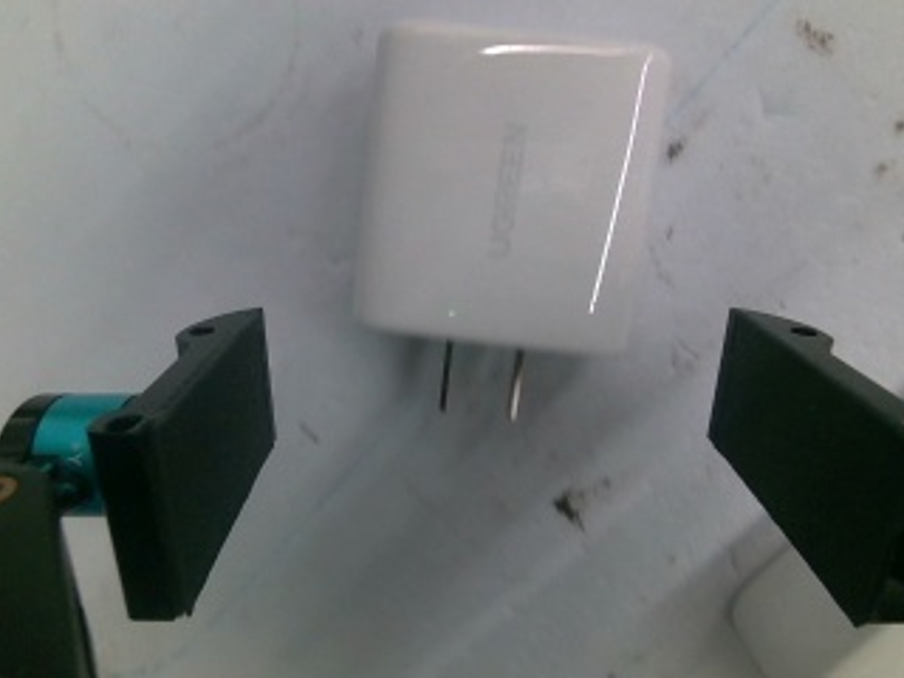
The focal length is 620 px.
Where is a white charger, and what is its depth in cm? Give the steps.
Location: (518, 117)
Opposite edges: (365, 208), (640, 237)
Size in the image = √((640 - 365)² + (237 - 208)²) = 277 px
Actual size ≈ 4.3 cm
Depth = focal length · actual size / size in the image = 620 · 4.3 / 277 = 9.6 cm
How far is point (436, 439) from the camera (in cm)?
13.1
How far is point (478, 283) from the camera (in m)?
0.097
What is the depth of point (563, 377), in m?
0.127
